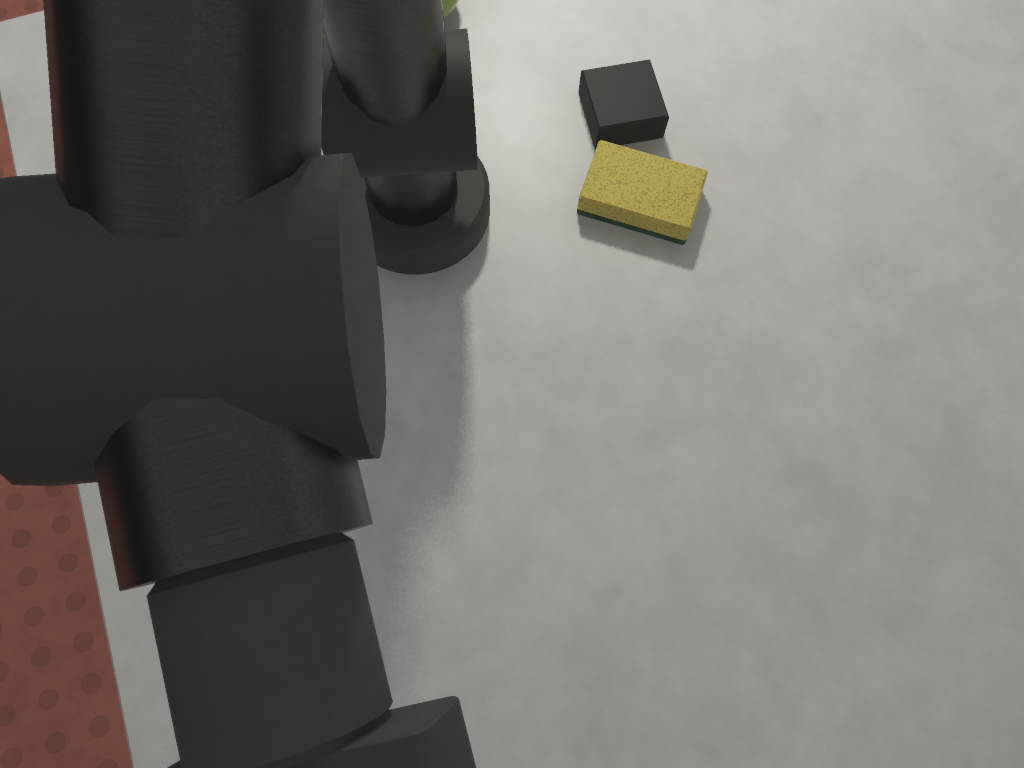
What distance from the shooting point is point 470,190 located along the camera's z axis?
2.111 ft

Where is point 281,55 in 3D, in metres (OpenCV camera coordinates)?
(-0.057, -0.081, 0.207)

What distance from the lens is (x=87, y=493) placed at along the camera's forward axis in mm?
593

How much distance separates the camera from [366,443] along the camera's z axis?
0.742 feet

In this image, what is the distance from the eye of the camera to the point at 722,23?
74.8 cm

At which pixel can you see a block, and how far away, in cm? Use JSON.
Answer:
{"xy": [623, 103], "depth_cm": 68.0}

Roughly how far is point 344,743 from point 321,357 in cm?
9.7

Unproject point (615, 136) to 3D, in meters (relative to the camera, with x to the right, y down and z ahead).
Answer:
(0.085, -0.203, 0.687)

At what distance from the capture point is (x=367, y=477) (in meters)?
0.600

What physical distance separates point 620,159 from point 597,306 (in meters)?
0.122

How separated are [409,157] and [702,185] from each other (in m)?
0.250

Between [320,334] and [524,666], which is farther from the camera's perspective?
[524,666]

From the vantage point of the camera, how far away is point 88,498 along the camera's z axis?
1.942ft

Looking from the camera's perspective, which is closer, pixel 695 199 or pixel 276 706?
pixel 276 706

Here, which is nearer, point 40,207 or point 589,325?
point 40,207

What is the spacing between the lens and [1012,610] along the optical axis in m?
0.574

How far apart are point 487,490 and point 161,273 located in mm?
415

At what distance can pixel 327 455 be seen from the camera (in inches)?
8.82
